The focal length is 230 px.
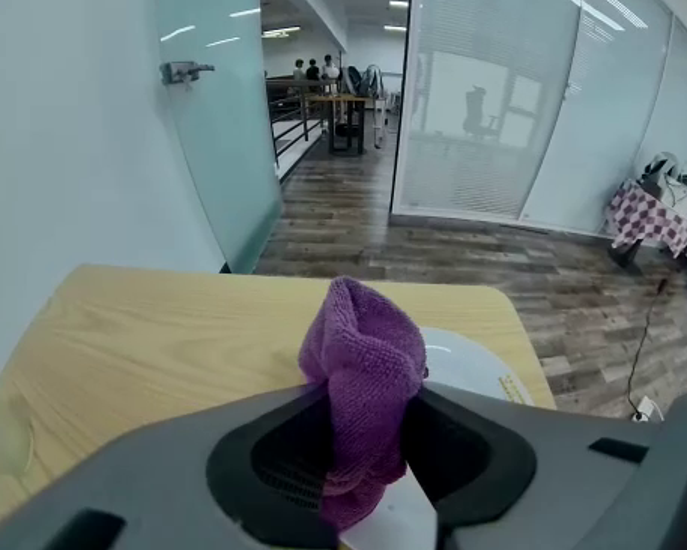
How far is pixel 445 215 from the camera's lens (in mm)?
1695

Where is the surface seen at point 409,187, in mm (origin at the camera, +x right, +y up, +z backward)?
(483, 656, -1573)

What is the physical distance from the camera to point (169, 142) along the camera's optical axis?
2.109 ft

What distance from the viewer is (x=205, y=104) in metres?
0.735

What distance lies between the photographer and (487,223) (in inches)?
64.92

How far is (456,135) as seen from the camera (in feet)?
4.153

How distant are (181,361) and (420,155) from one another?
1663 mm

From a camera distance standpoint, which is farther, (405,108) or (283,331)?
(405,108)

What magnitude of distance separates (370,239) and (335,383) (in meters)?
1.450

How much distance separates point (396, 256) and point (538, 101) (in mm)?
1486

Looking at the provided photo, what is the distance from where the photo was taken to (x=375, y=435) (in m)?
0.075

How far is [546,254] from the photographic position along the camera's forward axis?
1358 mm

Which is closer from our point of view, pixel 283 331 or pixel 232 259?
pixel 283 331

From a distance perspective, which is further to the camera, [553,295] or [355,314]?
[553,295]

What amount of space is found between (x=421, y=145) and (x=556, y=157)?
1.106 metres

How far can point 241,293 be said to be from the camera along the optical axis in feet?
0.709

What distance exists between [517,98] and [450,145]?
1.899 feet

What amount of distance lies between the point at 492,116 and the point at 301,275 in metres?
1.602

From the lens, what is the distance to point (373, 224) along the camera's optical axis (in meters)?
1.622

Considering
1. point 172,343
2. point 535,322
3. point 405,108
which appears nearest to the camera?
point 172,343

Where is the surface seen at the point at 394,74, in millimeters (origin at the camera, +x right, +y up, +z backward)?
(972, 4207, -3730)

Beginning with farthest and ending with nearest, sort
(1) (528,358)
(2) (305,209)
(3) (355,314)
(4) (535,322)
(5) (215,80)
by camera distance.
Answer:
(2) (305,209), (4) (535,322), (5) (215,80), (1) (528,358), (3) (355,314)

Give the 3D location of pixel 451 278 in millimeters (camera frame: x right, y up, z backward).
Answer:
(620, -24, -1218)
